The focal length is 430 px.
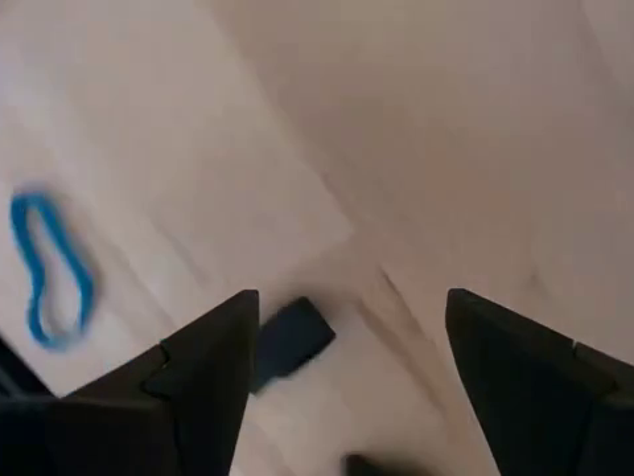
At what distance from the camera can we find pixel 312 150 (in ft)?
0.50

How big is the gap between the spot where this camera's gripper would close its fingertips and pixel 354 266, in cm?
5.6

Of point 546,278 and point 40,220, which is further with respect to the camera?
point 40,220

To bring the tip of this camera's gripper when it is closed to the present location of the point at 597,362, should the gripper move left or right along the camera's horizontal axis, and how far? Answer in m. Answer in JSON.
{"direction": "right", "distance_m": 0.033}

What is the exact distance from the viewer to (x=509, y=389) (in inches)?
3.10

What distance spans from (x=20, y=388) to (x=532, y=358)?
252 mm

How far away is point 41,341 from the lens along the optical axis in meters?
0.21

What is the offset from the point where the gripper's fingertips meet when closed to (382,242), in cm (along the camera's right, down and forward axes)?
(1.4, -1.6, 5.0)

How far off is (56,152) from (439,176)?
0.15 meters

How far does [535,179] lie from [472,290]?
0.04 metres

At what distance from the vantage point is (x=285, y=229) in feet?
0.54

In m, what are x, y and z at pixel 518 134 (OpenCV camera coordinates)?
(0.065, -0.034, 0.138)

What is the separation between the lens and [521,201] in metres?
0.14

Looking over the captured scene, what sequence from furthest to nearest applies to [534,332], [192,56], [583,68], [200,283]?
[200,283], [192,56], [583,68], [534,332]

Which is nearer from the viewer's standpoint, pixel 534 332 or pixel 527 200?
pixel 534 332

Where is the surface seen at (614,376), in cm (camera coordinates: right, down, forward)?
(4.4, 2.0, 6.3)

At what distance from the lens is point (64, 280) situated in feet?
0.64

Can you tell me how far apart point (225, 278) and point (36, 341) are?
0.11 meters

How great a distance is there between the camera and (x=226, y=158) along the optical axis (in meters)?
0.16

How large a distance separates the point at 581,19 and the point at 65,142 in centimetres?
18.7

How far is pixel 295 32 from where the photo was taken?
5.55 inches

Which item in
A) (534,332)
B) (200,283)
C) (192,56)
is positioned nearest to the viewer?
(534,332)

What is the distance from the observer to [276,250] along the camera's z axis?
0.555ft

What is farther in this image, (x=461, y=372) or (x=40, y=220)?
(x=40, y=220)

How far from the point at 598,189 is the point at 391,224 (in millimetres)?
68

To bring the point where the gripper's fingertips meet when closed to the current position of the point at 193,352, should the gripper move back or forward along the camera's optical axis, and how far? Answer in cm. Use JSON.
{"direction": "back", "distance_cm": 3.8}

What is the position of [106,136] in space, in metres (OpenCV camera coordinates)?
(-0.083, -0.040, 0.167)
